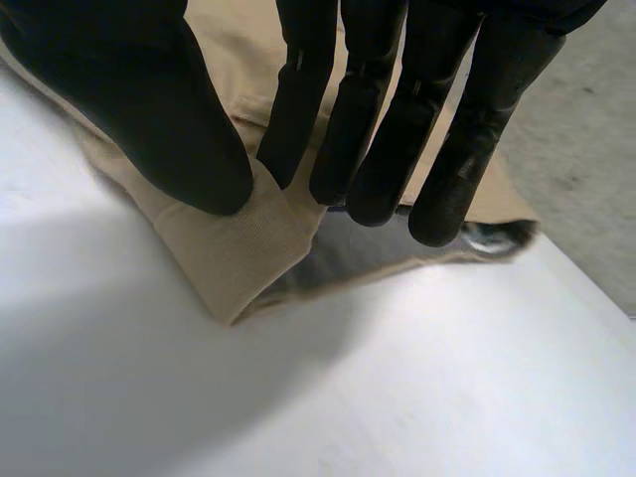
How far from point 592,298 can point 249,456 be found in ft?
1.634

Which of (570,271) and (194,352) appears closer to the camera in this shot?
(194,352)

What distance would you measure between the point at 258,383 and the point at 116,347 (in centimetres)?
8.6

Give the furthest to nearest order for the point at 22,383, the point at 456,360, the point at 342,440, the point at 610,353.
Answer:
the point at 610,353 > the point at 456,360 > the point at 342,440 > the point at 22,383

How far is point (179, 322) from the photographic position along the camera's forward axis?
9.64 inches

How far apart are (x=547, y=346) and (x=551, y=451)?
11.7 cm

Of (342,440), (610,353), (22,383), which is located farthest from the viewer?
(610,353)

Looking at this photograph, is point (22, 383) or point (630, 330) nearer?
point (22, 383)

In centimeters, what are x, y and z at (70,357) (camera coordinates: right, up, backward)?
(-13.0, -6.5, -20.7)

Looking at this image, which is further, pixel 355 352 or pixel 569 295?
pixel 569 295

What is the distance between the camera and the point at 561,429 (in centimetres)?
33.5

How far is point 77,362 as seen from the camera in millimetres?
207

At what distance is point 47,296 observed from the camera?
0.712ft

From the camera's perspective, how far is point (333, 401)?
260mm

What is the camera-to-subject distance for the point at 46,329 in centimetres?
20.8

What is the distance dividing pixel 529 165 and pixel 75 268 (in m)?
0.582

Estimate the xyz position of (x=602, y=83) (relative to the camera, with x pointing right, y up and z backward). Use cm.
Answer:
(37.8, 19.8, -50.8)

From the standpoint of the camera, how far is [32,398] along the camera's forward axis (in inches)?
7.49

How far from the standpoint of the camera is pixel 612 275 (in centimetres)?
52.6

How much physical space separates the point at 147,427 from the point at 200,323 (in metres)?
0.066

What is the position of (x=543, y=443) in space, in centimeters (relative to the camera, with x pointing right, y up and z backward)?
(18.6, -17.0, -31.6)

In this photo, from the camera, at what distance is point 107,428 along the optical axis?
0.197 metres

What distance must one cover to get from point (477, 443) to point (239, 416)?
0.595 ft
